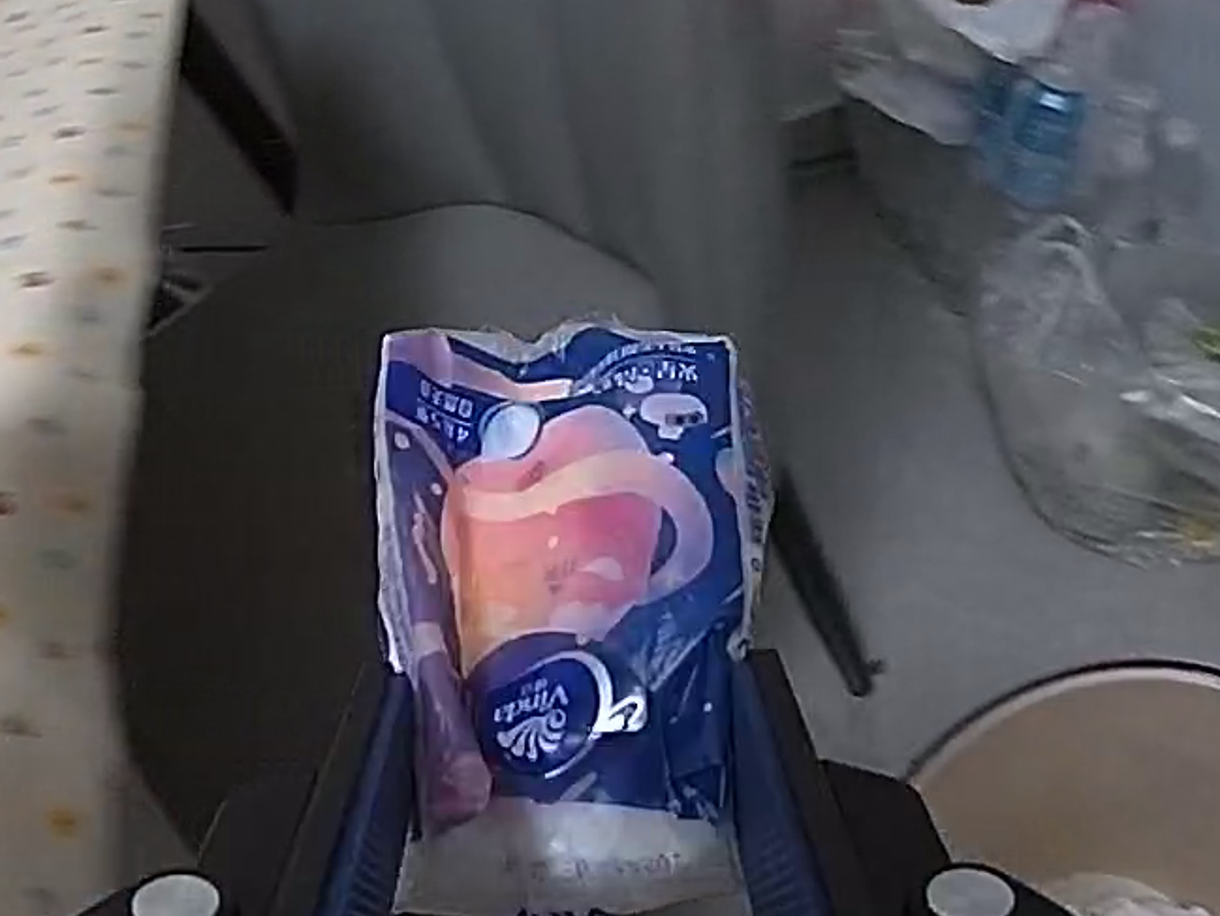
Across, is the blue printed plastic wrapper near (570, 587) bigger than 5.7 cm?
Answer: No
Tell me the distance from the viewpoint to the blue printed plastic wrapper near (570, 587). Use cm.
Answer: I'd estimate 12.9 cm.
